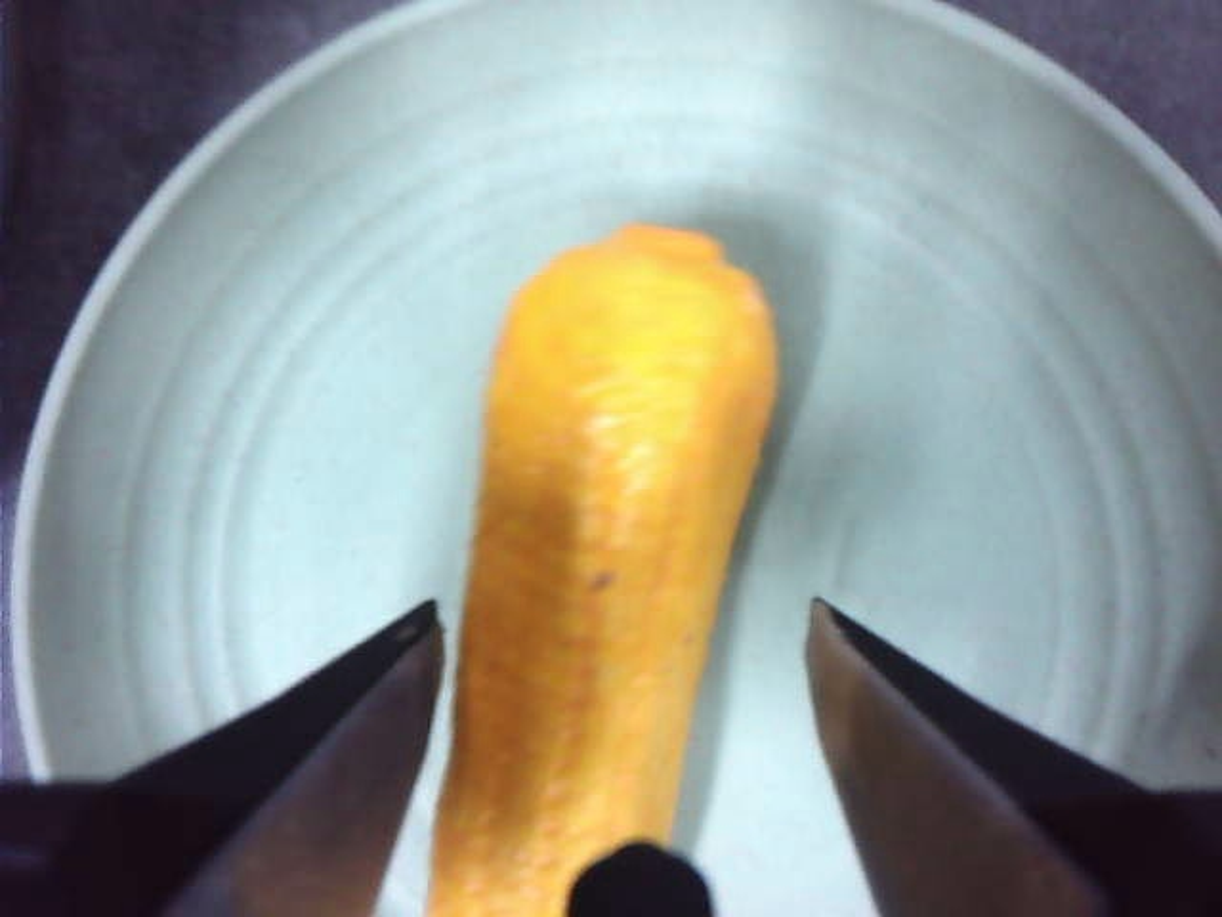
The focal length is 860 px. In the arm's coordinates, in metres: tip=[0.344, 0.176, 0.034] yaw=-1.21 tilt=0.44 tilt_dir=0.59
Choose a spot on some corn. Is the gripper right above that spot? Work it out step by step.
Corn: at (613, 574)
Spot straight below the gripper: (625, 622)
Offset right in the image ≈ 0.000 m
Offset up in the image ≈ 0.009 m
Image right, in the arm's axes = (cos(yaw), sin(yaw)) = (cos(-1.21), sin(-1.21)) = (0.353, -0.936)
Image up, in the arm's axes = (-sin(yaw), cos(yaw)) = (0.936, 0.353)
Move = offset right * image right + offset up * image up = 0.000 * (0.353, -0.936) + 0.009 * (0.936, 0.353) = (0.008, 0.003) m
Goal = tip + move = (0.344, 0.176) + (0.008, 0.003) = (0.352, 0.179) m
Length of the move = sqrt(0.008^2 + 0.003^2) = 0.009 m
Lined up (within 0.02 m)? 0.009 < 0.02, so yes
